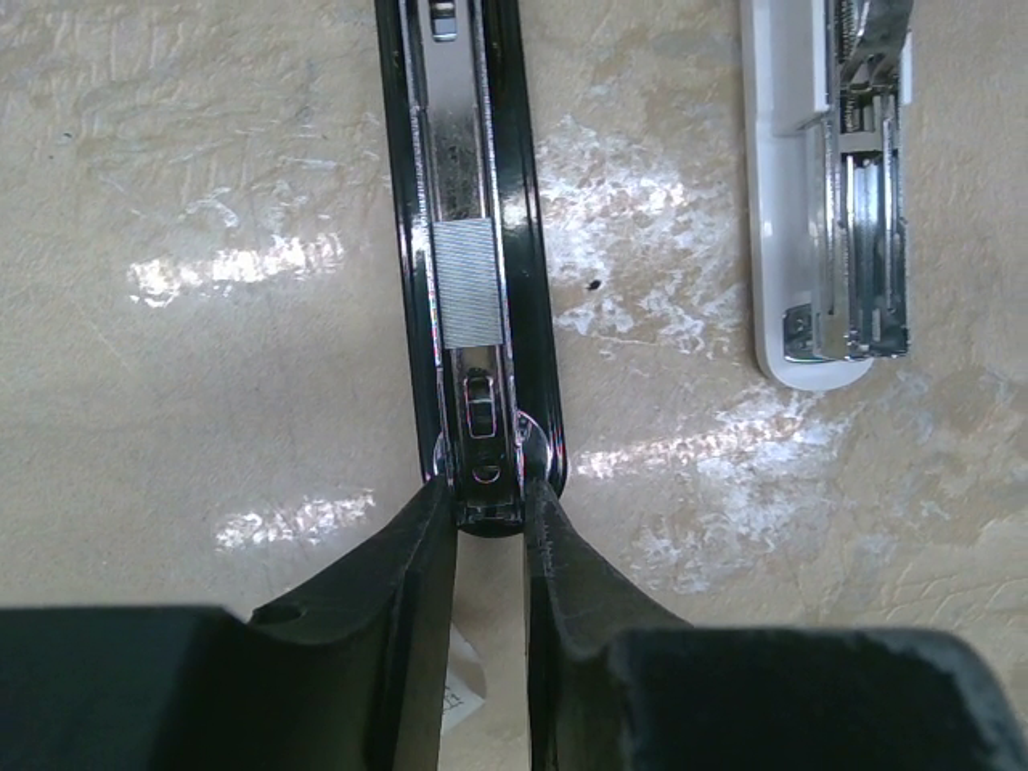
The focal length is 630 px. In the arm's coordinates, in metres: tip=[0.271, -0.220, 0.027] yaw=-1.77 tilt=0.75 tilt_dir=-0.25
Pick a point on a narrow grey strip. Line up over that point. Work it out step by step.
Narrow grey strip: pixel (461, 244)
Going straight down, the gripper lands at: (489, 494)
Error right in the picture ≈ -0.007 m
Error up in the picture ≈ 0.058 m
Picture right, in the arm's axes = (cos(yaw), sin(yaw)) = (cos(-1.77), sin(-1.77)) = (-0.198, -0.980)
Picture up, in the arm's axes = (-sin(yaw), cos(yaw)) = (0.980, -0.198)
Move = error right × picture right + error up × picture up = -0.007 × (-0.198, -0.980) + 0.058 × (0.980, -0.198) = (0.058, -0.005) m
Target = tip + move = (0.271, -0.220) + (0.058, -0.005) = (0.329, -0.225) m
Length of the move = √(0.058² + (-0.005)²) = 0.058 m
Already lined up (within 0.02 m)? 0.058 ≥ 0.02, so no
